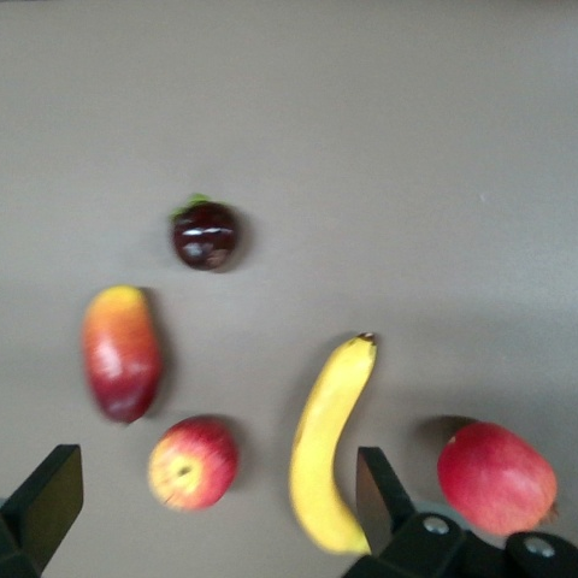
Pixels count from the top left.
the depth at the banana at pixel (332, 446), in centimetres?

37.9 cm.

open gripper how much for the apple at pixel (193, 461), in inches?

2.9 in.

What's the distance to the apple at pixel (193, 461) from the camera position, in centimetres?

37.2 cm.

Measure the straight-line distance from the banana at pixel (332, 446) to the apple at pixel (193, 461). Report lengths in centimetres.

11.4 cm.

